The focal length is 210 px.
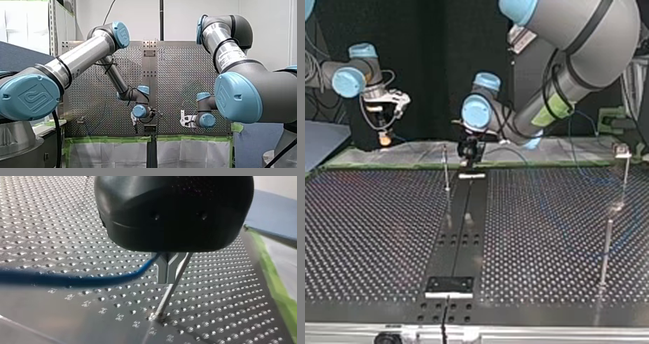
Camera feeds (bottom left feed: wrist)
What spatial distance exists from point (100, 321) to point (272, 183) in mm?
1384

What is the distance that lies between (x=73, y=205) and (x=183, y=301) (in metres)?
0.312

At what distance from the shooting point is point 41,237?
1.034 ft

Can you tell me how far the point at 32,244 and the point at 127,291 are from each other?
0.148 meters

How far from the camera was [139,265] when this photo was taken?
13.19 inches

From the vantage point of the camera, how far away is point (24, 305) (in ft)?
0.684

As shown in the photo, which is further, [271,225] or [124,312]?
[271,225]

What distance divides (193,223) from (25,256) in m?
0.254

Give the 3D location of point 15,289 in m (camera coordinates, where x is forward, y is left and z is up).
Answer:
(0.221, 0.140, -0.024)

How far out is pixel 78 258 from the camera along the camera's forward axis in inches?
11.94

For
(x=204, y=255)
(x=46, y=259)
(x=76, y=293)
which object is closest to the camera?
(x=76, y=293)

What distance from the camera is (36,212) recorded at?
1.218 ft

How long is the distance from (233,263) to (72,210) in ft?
1.154

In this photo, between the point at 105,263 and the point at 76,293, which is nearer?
the point at 76,293

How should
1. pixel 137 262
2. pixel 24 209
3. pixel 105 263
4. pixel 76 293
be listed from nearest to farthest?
pixel 76 293, pixel 105 263, pixel 137 262, pixel 24 209

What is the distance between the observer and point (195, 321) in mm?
268

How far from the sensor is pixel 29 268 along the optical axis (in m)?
0.253

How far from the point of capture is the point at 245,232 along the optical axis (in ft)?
2.339

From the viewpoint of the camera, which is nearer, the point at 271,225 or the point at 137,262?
the point at 137,262

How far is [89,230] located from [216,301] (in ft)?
0.812

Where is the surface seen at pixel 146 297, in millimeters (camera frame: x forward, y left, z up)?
(276, 5, -40)

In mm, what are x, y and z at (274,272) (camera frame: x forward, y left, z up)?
(494, -285, -13)

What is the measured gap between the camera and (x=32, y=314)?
20.3 centimetres
